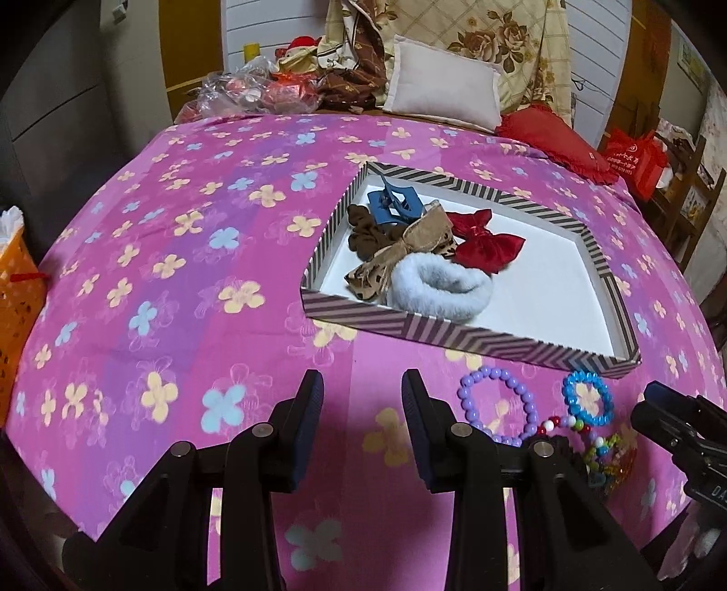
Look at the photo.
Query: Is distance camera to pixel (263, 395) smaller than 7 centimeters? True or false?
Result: False.
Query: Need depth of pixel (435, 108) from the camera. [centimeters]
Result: Estimated at 70.5 centimeters.
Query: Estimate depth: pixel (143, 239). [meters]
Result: Roughly 0.276 meters from the viewpoint.
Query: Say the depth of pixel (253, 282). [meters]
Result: About 0.243 meters.
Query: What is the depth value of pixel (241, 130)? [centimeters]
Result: Around 51.9 centimeters.
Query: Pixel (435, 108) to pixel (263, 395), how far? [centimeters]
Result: Best guess: 91.2 centimeters.
